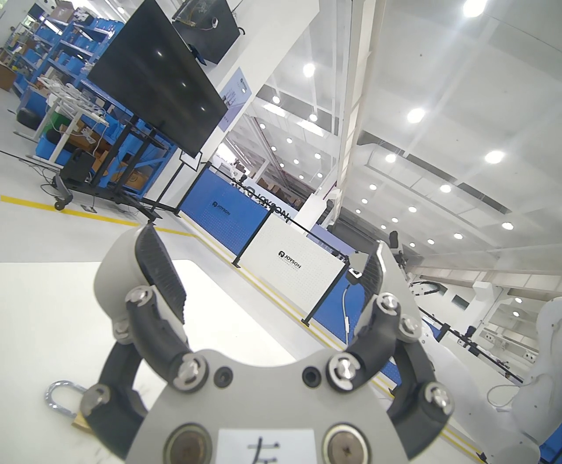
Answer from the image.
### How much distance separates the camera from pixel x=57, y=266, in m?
0.4

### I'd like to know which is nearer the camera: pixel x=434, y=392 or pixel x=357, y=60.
pixel x=434, y=392

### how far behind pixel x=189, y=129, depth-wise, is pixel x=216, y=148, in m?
1.2

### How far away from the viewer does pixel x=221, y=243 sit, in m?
3.6

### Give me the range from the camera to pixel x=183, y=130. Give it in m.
2.4

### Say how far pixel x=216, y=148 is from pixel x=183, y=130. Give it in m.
1.3

